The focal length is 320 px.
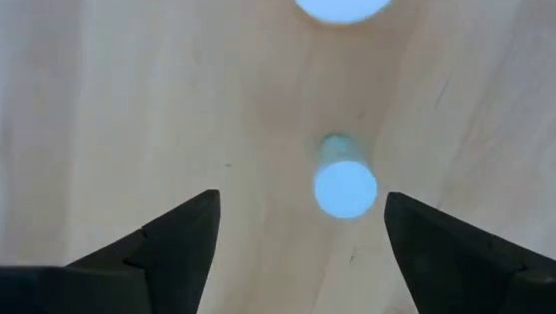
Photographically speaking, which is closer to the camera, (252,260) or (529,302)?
(529,302)

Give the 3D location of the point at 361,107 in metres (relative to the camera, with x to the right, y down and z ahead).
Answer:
(0.048, -0.029, 0.185)

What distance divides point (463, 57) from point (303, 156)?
102 millimetres

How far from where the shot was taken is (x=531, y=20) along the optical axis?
0.163 m

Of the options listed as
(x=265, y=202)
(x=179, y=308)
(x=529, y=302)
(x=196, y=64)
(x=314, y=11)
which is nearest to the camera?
(x=529, y=302)

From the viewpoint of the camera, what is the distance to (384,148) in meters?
0.190

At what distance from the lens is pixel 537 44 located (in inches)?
6.53

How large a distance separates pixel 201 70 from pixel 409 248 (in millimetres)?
150

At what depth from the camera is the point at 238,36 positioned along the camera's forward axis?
0.595 ft

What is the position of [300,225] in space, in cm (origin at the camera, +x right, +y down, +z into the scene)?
(1.5, 4.5, 21.2)

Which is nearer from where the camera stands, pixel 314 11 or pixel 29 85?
pixel 314 11

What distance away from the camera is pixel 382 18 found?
6.71 inches

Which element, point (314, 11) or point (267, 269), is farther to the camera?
point (267, 269)

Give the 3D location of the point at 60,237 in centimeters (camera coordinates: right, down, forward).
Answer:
(-16.3, 6.0, 23.7)

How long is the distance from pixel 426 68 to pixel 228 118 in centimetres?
11.6

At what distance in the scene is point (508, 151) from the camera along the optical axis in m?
0.183

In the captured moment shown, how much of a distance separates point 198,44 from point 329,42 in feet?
0.247

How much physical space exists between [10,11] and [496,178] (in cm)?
30.8

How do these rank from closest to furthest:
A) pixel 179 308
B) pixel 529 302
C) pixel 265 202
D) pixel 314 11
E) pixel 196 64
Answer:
pixel 529 302
pixel 179 308
pixel 314 11
pixel 196 64
pixel 265 202

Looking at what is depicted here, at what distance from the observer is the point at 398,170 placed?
0.194m

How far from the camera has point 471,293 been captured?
0.067 meters

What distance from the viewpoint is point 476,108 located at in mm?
178

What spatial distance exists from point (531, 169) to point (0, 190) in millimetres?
352
